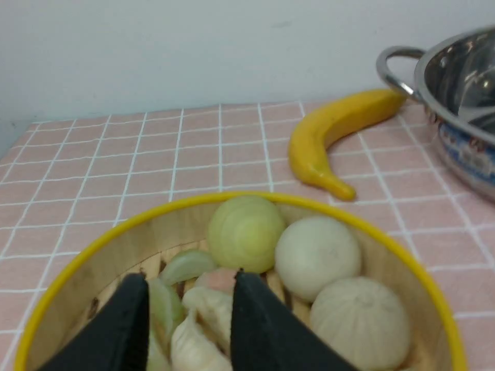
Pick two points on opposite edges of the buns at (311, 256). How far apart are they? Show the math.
Real span ≈ 5.4 cm
Edges: (279, 275), (352, 233)
Span in the image = sqrt((352 - 279)^2 + (275 - 233)^2) = 84 px
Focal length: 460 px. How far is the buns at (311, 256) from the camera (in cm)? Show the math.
Depth = focal length * real span / span in the image = 460 * 5.4 / 84 = 29.6 cm
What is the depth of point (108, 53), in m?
0.584
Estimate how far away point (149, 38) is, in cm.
56.6
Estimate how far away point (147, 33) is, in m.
0.563
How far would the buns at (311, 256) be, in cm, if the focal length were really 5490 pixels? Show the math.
Depth = focal length * real span / span in the image = 5490 * 5.4 / 84 = 352.9 cm
